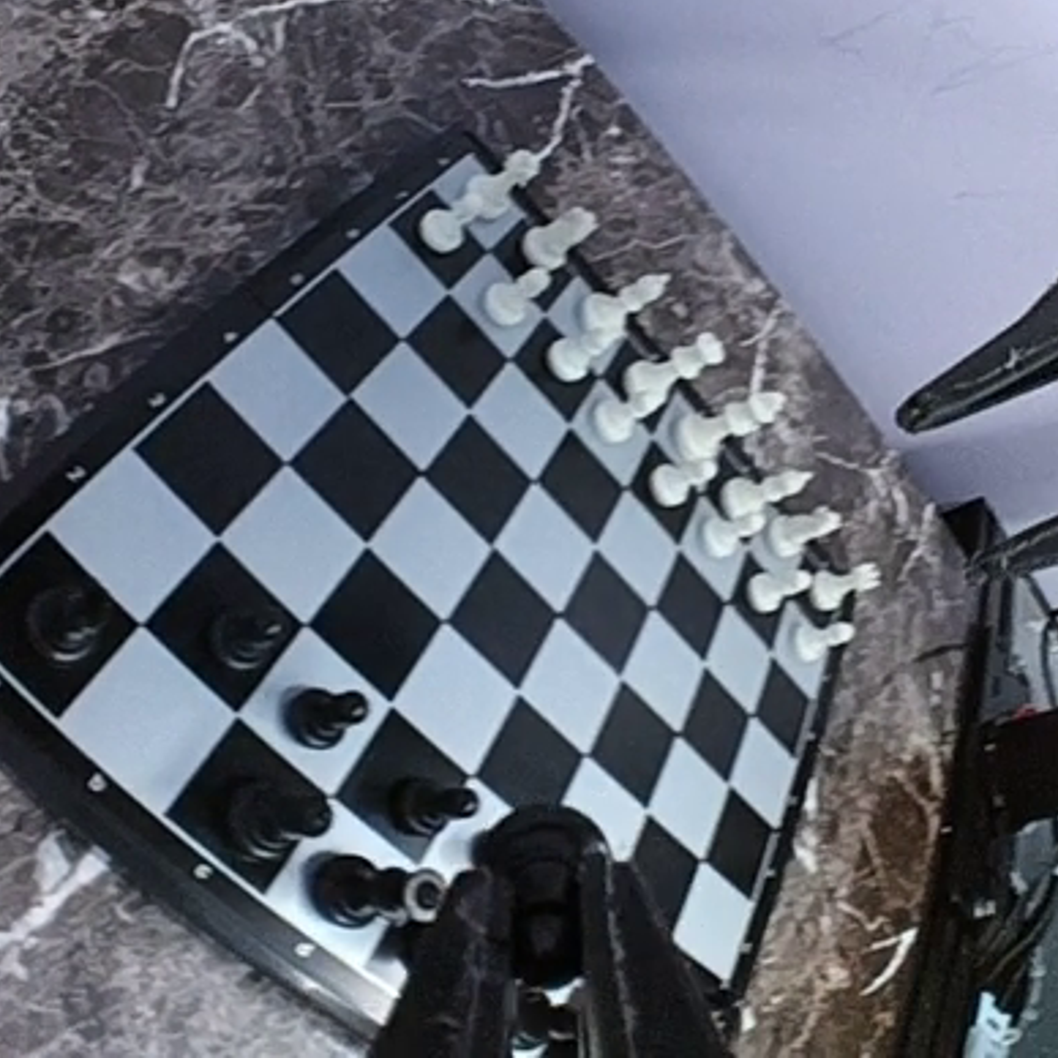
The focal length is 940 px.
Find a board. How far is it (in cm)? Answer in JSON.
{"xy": [358, 459], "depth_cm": 26.5}
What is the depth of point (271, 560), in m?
0.234
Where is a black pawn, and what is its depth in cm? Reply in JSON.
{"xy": [320, 715], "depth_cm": 21.5}
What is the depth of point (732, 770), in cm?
31.4
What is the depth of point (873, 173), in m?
0.529
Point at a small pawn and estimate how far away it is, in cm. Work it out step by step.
Location: (508, 301)
Opposite edges: (490, 319), (540, 268)
Apparent size = √((540 - 490)² + (319 - 268)²) = 71 px
Physical size ≈ 2.6 cm
Distance from the camera = focal length · physical size / apparent size = 940 · 2.6 / 71 = 34.4 cm
